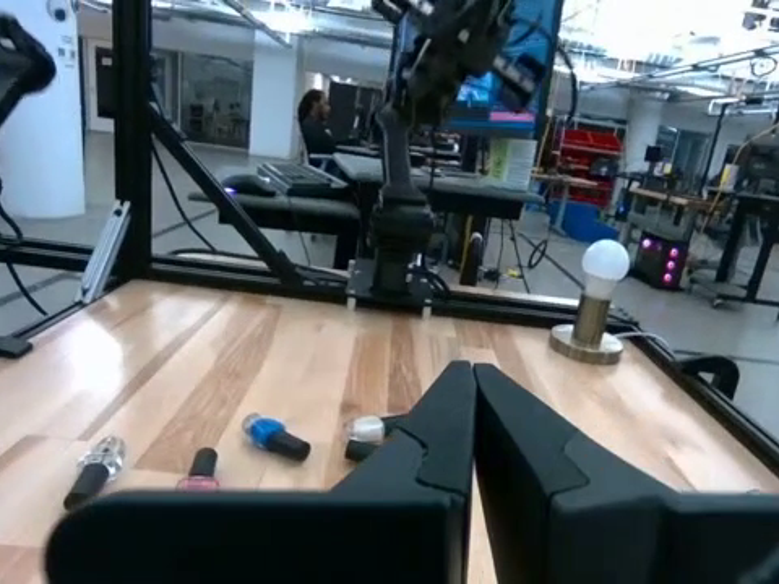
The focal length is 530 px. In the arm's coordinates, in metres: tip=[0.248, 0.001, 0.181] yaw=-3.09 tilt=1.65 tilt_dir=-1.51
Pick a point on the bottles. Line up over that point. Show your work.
Bottles: at (372, 430)
Spot straight below the gripper: below the picture
Error right in the picture ≈ -0.027 m
Error up in the picture ≈ 0.290 m
Picture right, in the arm's axes = (cos(yaw), sin(yaw)) = (cos(-3.09), sin(-3.09)) = (-0.999, -0.052)
Picture up, in the arm's axes = (-sin(yaw), cos(yaw)) = (0.052, -0.999)
Move = error right × picture right + error up × picture up = -0.027 × (-0.999, -0.052) + 0.290 × (0.052, -0.999) = (0.042, -0.288) m
Goal = tip + move = (0.248, 0.001) + (0.042, -0.288) = (0.290, -0.287) m
Length of the move = √(0.042² + (-0.288)²) = 0.291 m
Already lined up (within 0.02 m)? 0.291 ≥ 0.02, so no
